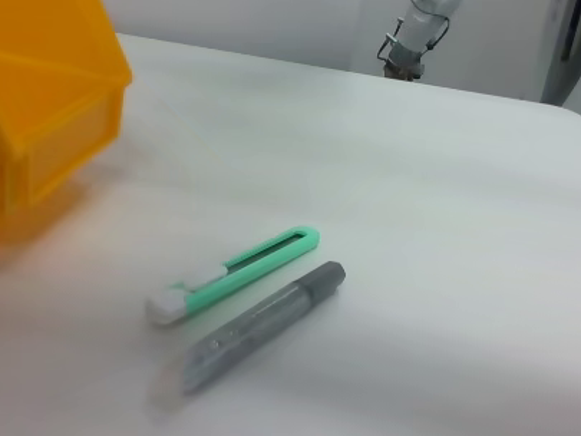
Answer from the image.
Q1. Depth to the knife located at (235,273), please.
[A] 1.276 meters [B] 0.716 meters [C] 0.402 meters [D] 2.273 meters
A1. [C]

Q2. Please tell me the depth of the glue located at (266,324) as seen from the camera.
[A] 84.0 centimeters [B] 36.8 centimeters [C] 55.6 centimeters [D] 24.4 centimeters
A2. [B]

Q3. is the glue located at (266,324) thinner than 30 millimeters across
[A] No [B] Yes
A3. [B]

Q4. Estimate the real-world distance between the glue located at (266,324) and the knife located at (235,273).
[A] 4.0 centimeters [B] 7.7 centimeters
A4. [A]

